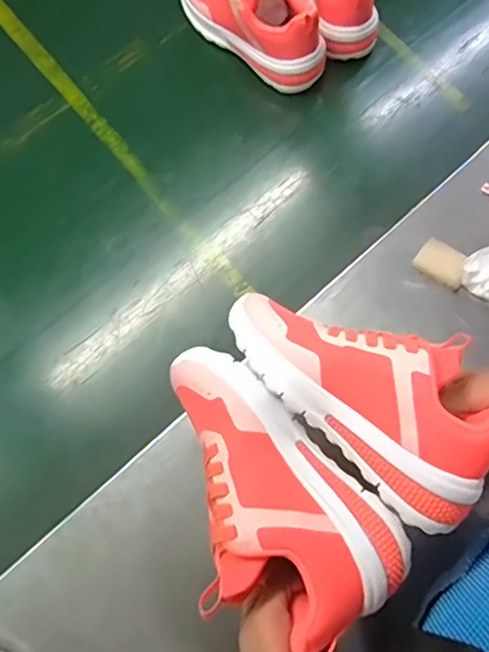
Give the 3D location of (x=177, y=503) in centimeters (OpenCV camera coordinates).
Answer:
(-5.8, 15.7, 52.1)

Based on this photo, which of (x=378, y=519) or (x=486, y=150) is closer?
(x=378, y=519)

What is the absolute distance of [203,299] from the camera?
590mm

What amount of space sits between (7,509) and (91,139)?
1.322 ft

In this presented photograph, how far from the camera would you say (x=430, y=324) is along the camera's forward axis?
550mm

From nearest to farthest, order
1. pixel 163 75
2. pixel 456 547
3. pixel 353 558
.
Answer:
pixel 353 558 → pixel 456 547 → pixel 163 75

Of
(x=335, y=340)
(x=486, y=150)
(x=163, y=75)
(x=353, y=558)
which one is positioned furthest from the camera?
(x=163, y=75)

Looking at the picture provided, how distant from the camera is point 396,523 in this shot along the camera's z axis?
1.269ft

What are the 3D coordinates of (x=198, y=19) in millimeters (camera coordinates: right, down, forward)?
(-55, -370, 649)

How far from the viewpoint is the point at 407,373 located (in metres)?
0.382

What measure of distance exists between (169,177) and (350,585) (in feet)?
1.475

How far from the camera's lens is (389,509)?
0.390m

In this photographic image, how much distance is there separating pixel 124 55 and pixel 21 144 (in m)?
0.167

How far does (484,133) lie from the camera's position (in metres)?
0.633

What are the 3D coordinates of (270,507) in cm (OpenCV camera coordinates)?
(1.8, 11.9, 38.3)

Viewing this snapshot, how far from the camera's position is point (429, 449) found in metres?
0.377

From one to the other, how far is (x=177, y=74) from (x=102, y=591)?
55.2 cm

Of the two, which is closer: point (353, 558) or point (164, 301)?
point (353, 558)

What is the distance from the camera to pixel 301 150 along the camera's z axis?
633mm

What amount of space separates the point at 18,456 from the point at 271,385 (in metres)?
0.298

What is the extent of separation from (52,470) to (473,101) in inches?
24.45

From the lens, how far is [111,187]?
63.0cm

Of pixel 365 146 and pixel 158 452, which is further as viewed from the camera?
pixel 365 146
